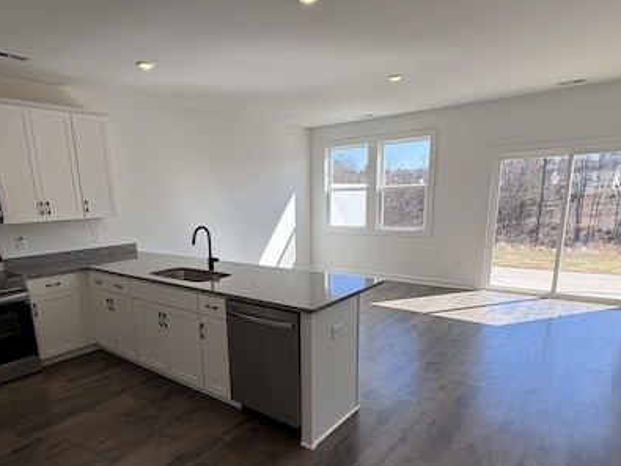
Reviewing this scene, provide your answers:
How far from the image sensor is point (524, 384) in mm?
3304

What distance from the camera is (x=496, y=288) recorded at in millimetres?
6317

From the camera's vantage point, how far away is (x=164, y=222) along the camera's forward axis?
5.04 metres

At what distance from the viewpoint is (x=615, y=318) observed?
497cm

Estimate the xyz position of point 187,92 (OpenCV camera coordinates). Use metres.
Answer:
(-1.36, -1.49, 4.55)

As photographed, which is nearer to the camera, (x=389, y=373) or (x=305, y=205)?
(x=389, y=373)

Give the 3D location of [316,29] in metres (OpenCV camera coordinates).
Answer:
(0.02, -1.37, 3.03)

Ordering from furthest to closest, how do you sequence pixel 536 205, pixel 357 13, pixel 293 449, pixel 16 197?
1. pixel 536 205
2. pixel 16 197
3. pixel 357 13
4. pixel 293 449

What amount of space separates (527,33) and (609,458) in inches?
116

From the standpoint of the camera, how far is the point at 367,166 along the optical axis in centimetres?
729

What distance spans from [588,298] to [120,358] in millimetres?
5833

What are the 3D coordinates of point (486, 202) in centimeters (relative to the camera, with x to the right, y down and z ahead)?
(247, -38, 622)

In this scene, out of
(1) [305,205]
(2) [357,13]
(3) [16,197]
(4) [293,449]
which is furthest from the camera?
(1) [305,205]

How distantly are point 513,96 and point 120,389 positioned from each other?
5.85 metres

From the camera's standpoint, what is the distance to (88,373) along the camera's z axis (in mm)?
3350

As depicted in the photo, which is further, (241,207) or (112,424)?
(241,207)

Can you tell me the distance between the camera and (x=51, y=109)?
12.1ft

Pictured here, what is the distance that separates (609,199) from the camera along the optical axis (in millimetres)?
5519

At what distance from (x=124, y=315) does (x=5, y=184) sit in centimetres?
150

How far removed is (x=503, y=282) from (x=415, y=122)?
2.76m

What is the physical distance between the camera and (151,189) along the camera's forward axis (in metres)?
4.87

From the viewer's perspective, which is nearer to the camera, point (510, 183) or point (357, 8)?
point (357, 8)

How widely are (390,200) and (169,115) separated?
3812 millimetres
